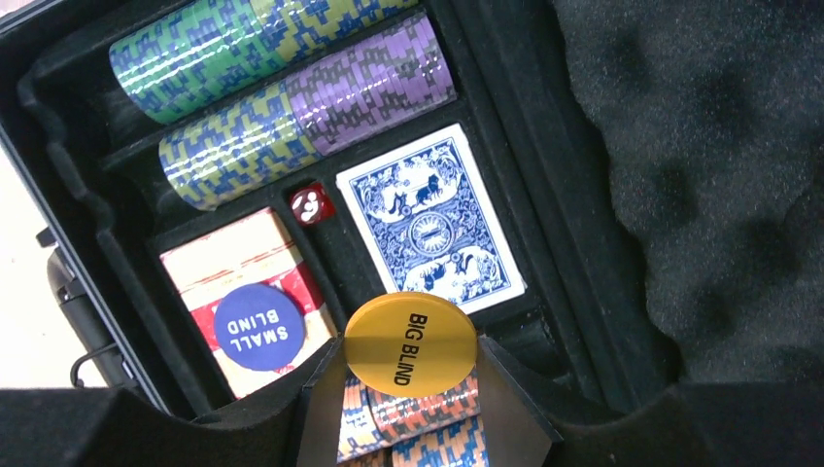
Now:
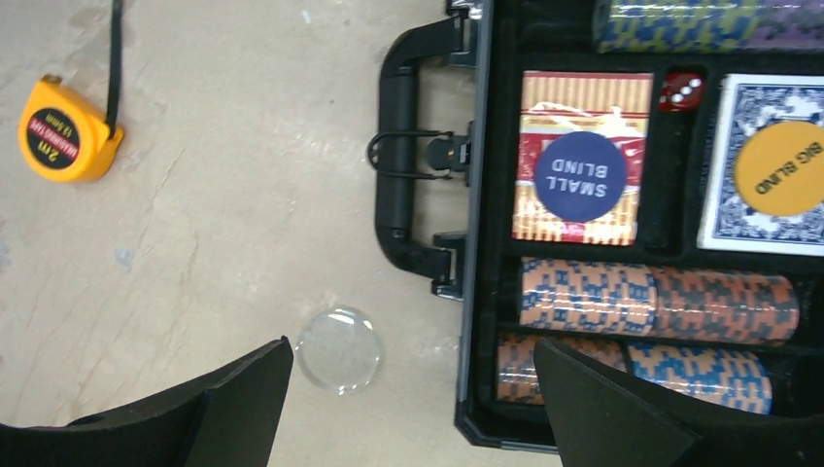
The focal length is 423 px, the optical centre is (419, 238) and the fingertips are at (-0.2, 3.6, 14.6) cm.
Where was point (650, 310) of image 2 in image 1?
[372, 430]
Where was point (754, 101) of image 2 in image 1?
[372, 189]
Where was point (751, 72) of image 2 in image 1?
[354, 164]
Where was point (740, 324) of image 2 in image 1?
[458, 406]
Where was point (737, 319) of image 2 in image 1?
[451, 404]
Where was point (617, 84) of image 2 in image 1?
[244, 230]
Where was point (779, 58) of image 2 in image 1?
[370, 142]
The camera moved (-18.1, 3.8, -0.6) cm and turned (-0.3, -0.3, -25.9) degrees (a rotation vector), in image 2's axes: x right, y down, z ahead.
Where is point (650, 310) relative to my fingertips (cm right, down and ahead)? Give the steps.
Same point in image 1: (372, 430)
Lens distortion: small
Corrected for the turn = (372, 430) rotated by (0.3, 0.3, 25.9) degrees = (296, 388)
Parallax in x = 296 - 650 = -354 px
Pixels from centre = 296 - 419 = -123 px
Depth = (focal length × move right - pixels from centre × move ahead) / parallax = (423 × (-18.1) - (-123) × (-0.6)) / (-354) = (-7656.3 - 73.8) / (-354) = -7730.1 / (-354) = 21.8 cm
Right of the camera = (x - centre x) × depth / focal length = (650 - 419) × 21.8 / 423 = 11.9 cm
Down from the camera = (y - centre y) × depth / focal length = (310 - 238) × 21.8 / 423 = 3.7 cm
From the fingertips = (right, down, depth) - fingertips = (11.9, 3.7, 21.8) - (-0.2, 3.6, 14.6) = (12.1, 0.1, 7.2) cm
Between the fingers? no
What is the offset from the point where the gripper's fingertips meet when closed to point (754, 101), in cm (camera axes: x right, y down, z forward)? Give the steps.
Same point in image 1: (372, 189)
Lens distortion: small
Corrected for the turn = (372, 189) rotated by (0.3, 0.3, 25.9) degrees = (401, 172)
Parallax in x = 401 - 754 = -353 px
Pixels from centre = 401 - 419 = -18 px
Depth = (focal length × move right - pixels from centre × move ahead) / parallax = (423 × (-18.1) - (-18) × (-0.6)) / (-353) = (-7656.3 - 10.8) / (-353) = -7667.1 / (-353) = 21.7 cm
Right of the camera ≈ 17.5 cm
Down from the camera ≈ -7.1 cm
From the fingertips = (right, down, depth) - fingertips = (17.5, -7.1, 21.7) - (-0.2, 3.6, 14.6) = (17.7, -10.7, 7.1) cm
Between the fingers? no
